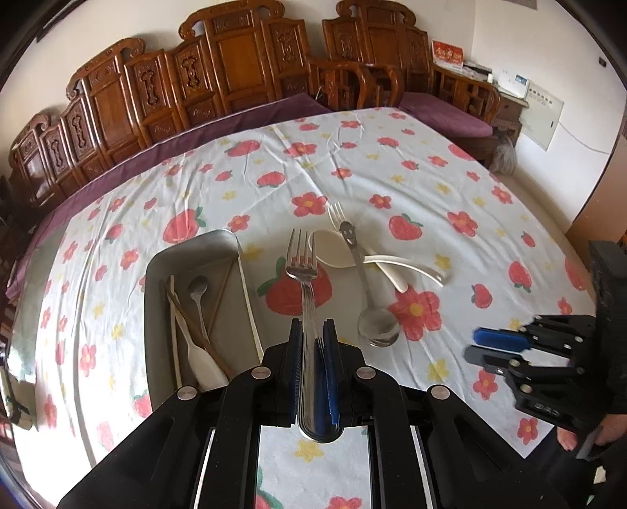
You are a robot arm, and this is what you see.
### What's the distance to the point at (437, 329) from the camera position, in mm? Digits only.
235

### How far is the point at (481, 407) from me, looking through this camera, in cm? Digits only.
17.6

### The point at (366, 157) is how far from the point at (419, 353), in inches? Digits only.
14.3

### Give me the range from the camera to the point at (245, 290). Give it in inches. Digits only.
10.3

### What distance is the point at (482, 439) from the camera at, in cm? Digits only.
4.2

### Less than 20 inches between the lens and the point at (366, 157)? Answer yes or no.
yes

